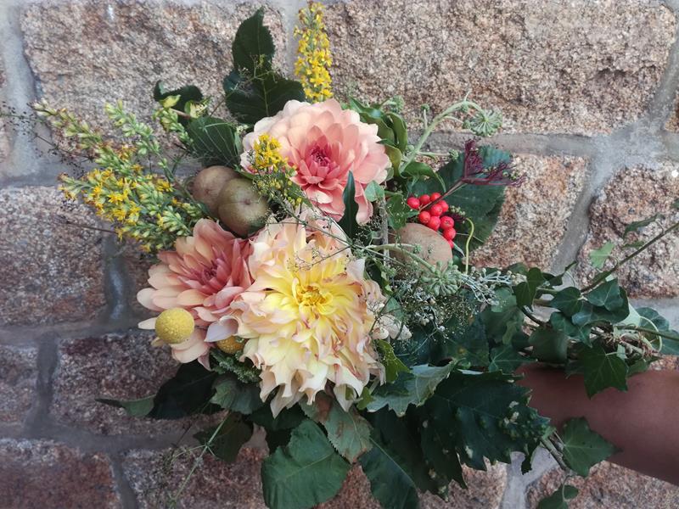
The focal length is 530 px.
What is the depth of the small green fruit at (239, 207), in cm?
48.5
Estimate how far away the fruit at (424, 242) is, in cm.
49.0
